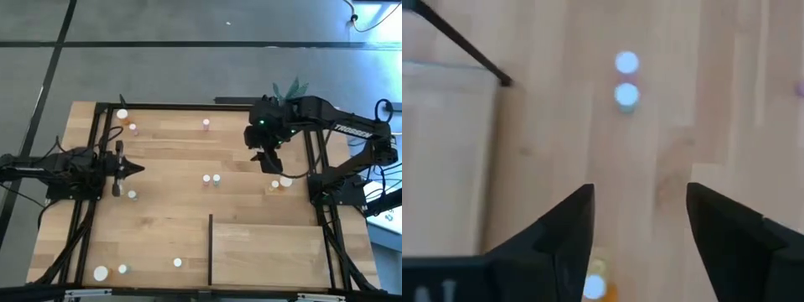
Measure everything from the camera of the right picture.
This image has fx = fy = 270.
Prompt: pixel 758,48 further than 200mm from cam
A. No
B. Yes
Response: B.

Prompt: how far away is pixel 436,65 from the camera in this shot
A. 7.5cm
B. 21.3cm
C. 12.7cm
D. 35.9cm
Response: D.

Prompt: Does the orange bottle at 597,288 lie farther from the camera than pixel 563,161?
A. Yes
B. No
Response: B.

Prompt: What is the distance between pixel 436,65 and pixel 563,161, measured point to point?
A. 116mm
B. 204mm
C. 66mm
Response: B.

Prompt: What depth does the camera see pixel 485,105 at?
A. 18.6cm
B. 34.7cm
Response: B.

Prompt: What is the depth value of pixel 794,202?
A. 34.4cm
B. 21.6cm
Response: A.

